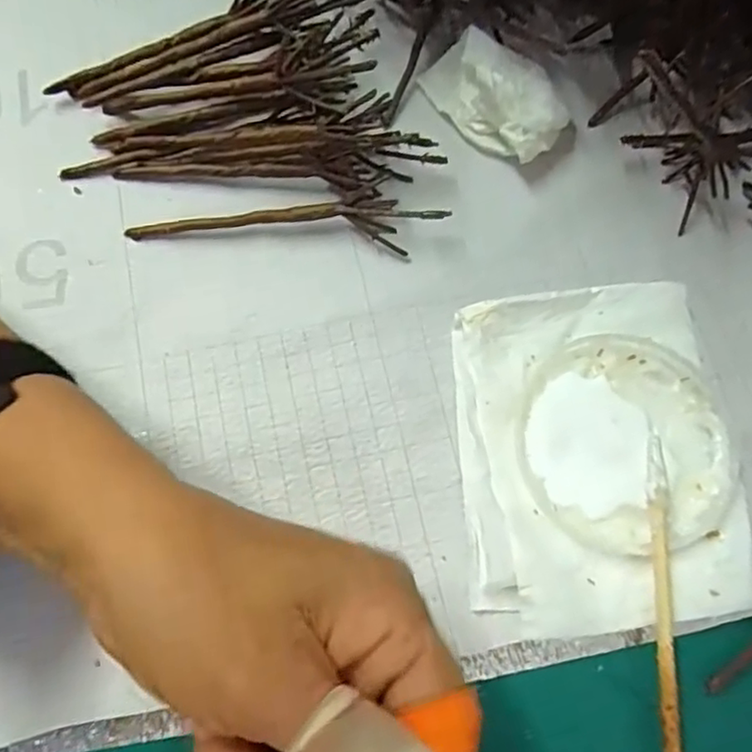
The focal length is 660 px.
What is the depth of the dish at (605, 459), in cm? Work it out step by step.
Opposite edges: (625, 336), (625, 555)
Real size ≈ 9.0 cm
Size in the image = 555 - 336 = 219 px
Distance = focal length × real size / size in the image = 660 × 9.0 / 219 = 27.1 cm
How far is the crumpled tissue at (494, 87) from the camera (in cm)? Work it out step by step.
Opposite edges: (449, 48), (549, 149)
Real size ≈ 6.6 cm
Size in the image = √((549 - 449)² + (149 - 48)²) = 142 px
Distance = focal length × real size / size in the image = 660 × 6.6 / 142 = 30.7 cm
